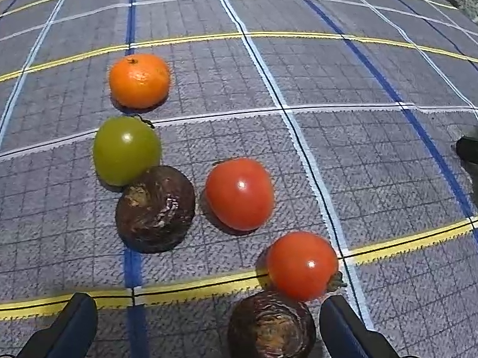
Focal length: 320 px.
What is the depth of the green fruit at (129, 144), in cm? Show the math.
Real size ≈ 3.5 cm
Endpoints: (95, 166), (153, 129)
Size in the image = √((153 − 95)² + (166 − 129)²) = 69 px
Depth = focal length × real size / size in the image = 320 × 3.5 / 69 = 16.2 cm
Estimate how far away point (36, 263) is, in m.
0.15
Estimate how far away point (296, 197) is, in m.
0.17
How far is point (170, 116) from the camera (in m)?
0.20
